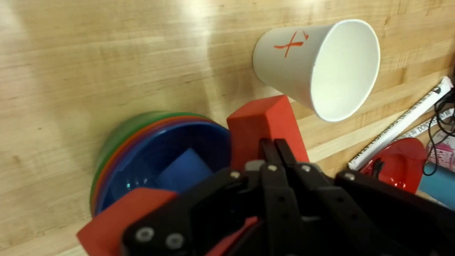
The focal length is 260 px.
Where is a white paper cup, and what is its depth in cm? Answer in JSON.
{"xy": [316, 60], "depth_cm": 17.9}
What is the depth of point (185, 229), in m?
0.087
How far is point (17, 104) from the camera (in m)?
0.179
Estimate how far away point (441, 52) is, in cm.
43.3
